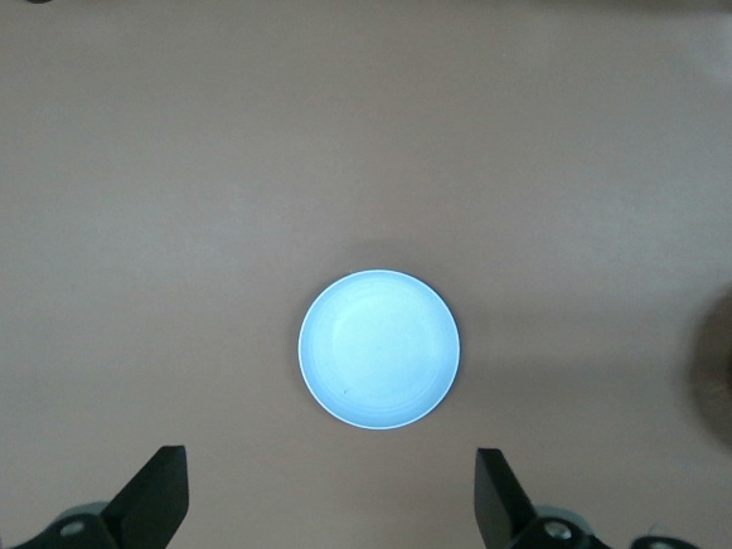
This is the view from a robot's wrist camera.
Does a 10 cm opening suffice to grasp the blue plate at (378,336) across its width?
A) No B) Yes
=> A
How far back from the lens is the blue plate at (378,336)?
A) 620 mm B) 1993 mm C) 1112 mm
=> A
